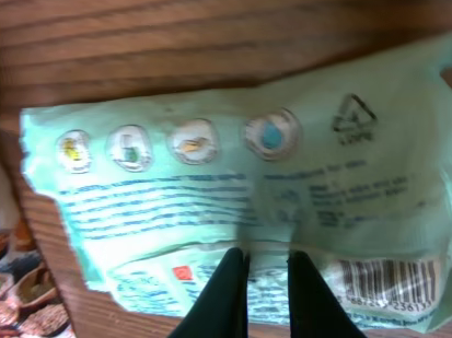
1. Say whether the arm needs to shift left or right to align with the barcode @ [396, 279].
right
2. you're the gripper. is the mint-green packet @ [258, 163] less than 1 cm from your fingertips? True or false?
false
